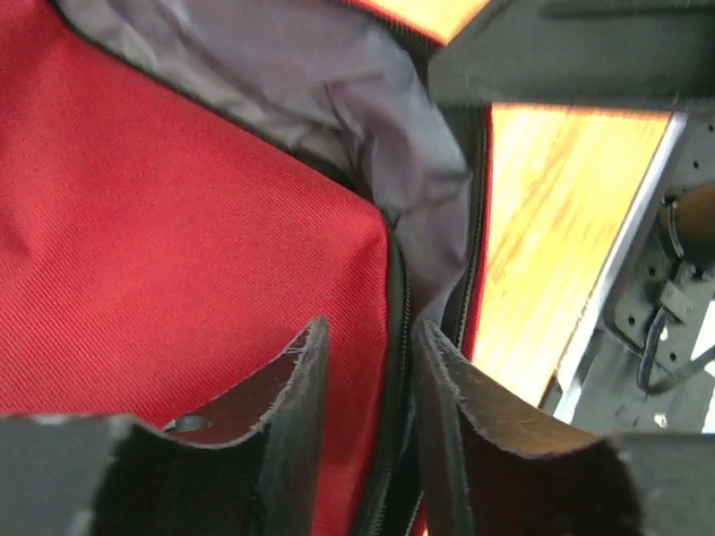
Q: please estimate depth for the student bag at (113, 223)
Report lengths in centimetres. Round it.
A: 17 centimetres
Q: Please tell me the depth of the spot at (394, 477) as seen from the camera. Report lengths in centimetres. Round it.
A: 16 centimetres
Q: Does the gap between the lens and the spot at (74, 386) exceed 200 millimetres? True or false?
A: false
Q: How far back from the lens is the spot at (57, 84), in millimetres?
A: 176 millimetres
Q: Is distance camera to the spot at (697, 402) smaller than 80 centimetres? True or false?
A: true
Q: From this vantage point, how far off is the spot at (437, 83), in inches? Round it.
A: 5 inches
